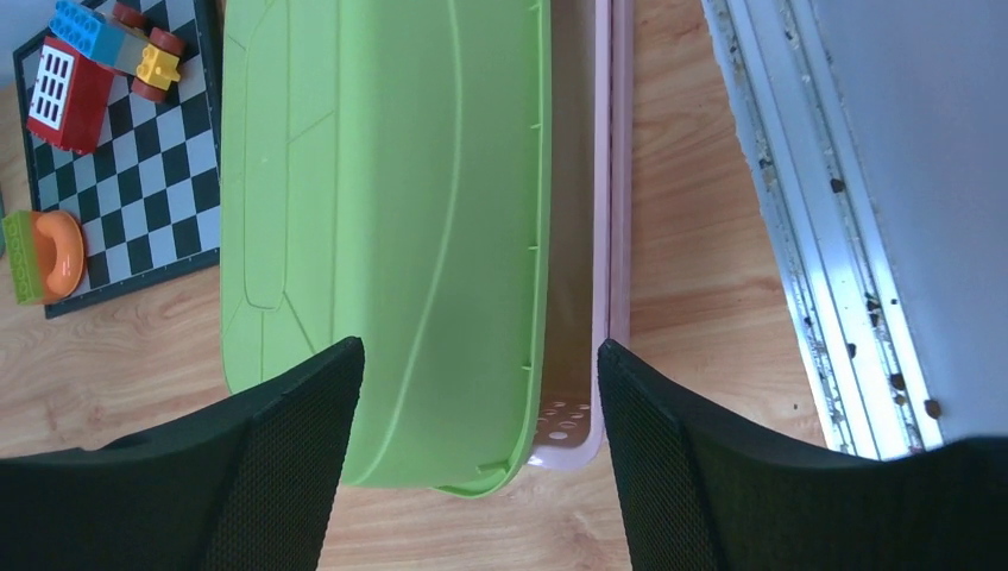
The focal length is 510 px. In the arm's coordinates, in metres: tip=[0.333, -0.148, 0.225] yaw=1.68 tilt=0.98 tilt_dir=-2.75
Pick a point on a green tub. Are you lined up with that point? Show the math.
Green tub: at (386, 149)
Where the gripper would land if lowered straight down: (550, 338)
Gap right in the image ≈ -0.046 m
Gap up in the image ≈ 0.071 m
Image right, in the arm's axes = (cos(yaw), sin(yaw)) = (cos(1.68), sin(1.68)) = (-0.109, 0.994)
Image up, in the arm's axes = (-sin(yaw), cos(yaw)) = (-0.994, -0.109)
Move = gap right × image right + gap up × image up = -0.046 × (-0.109, 0.994) + 0.071 × (-0.994, -0.109) = (-0.066, -0.053) m
New position = tip + move = (0.333, -0.148) + (-0.066, -0.053) = (0.267, -0.201) m
Distance to move = √((-0.066)² + (-0.053)²) = 0.085 m
Lined up (within 0.02 m)? 0.085 ≥ 0.02, so no
